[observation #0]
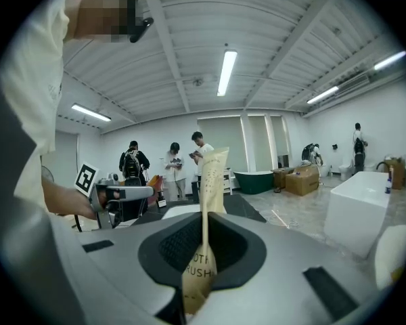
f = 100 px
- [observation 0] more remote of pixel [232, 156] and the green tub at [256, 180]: pixel [232, 156]
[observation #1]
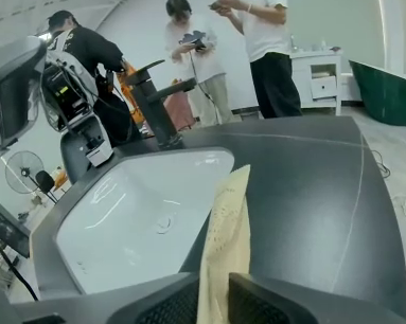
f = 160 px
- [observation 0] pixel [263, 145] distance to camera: 338 cm
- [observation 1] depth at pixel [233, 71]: 245 cm
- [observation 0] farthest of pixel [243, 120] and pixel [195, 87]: pixel [243, 120]
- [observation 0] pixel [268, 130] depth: 335 cm
